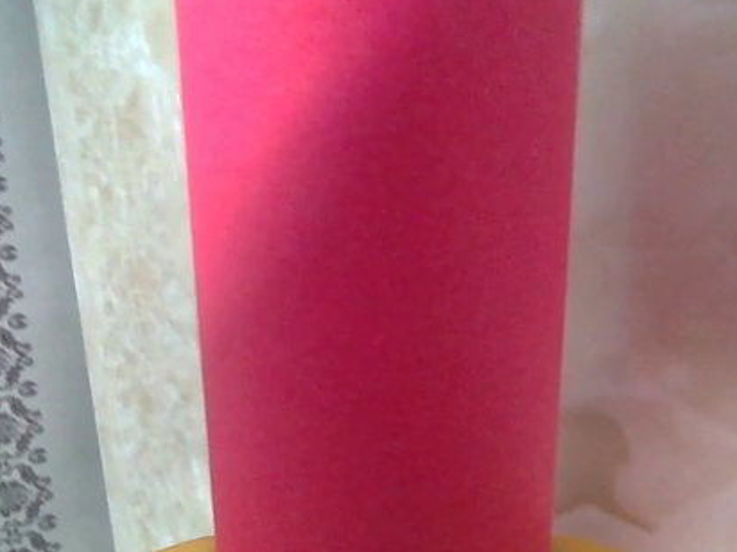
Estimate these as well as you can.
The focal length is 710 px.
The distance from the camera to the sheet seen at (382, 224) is 6.4cm.
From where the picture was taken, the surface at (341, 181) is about 6.3cm away.
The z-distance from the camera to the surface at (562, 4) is 6.6cm.
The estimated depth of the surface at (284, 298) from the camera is 6.7cm.
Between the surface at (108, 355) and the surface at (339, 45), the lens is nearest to the surface at (339, 45).
